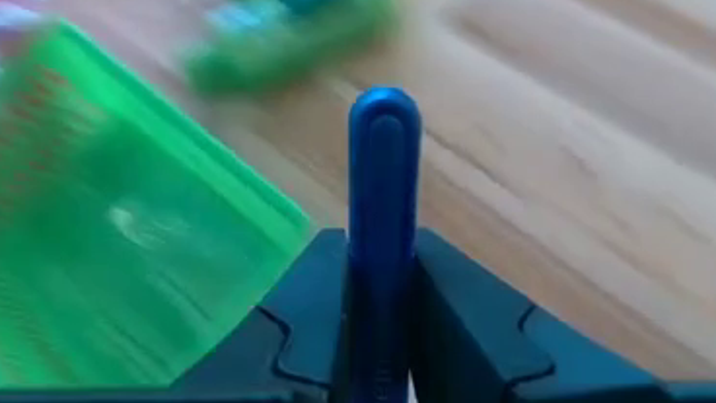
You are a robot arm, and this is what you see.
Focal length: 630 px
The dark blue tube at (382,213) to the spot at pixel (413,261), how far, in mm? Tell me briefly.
About 10mm, straight-line.
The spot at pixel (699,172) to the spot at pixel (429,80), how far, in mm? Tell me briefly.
About 111mm, straight-line.
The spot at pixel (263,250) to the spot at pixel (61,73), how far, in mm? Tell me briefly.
About 118mm, straight-line.
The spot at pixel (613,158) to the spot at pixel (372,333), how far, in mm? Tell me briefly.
About 193mm, straight-line.
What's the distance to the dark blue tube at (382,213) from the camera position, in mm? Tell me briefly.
86mm, roughly.
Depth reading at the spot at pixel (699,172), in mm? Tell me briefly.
Its depth is about 245mm.
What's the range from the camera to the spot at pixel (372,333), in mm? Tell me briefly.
It's 90mm away.
